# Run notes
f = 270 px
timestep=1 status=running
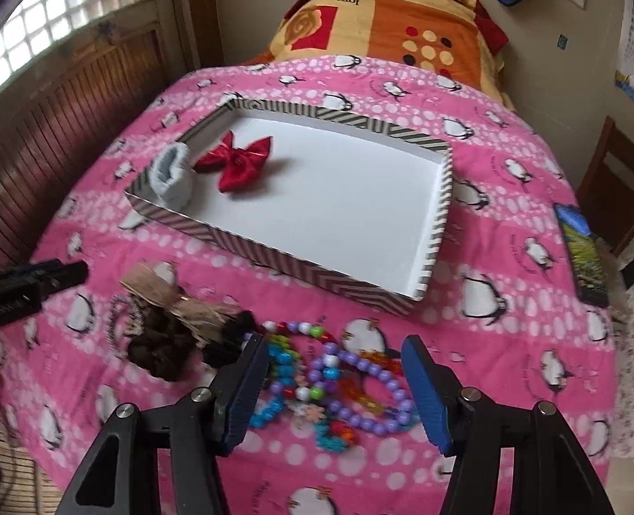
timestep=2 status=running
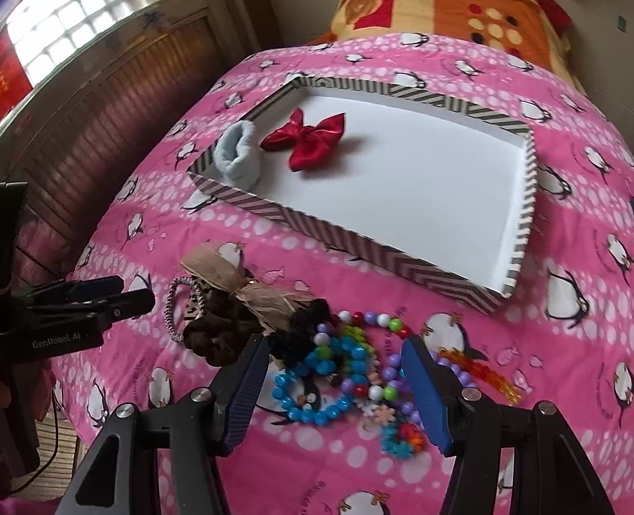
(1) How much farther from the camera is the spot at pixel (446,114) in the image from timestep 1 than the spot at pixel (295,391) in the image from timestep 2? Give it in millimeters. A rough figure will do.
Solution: 190 millimeters
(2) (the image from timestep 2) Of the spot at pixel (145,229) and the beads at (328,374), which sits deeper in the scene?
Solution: the spot at pixel (145,229)
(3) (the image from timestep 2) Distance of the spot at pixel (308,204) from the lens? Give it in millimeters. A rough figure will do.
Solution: around 253 millimeters
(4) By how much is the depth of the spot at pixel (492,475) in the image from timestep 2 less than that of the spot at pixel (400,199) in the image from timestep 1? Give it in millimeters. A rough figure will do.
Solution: 243 millimeters
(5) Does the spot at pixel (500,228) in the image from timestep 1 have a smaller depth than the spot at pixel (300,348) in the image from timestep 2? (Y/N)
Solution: N
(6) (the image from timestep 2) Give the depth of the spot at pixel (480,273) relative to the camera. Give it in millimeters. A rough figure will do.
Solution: around 184 millimeters
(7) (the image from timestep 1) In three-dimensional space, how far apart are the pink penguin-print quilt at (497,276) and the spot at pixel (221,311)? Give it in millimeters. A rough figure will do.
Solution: around 252 millimeters
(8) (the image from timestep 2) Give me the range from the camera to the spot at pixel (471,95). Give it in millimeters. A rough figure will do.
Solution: around 293 millimeters
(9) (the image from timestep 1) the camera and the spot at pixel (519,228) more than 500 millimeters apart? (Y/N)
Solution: N
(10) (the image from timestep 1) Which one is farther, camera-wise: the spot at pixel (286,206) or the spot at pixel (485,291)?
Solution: the spot at pixel (286,206)
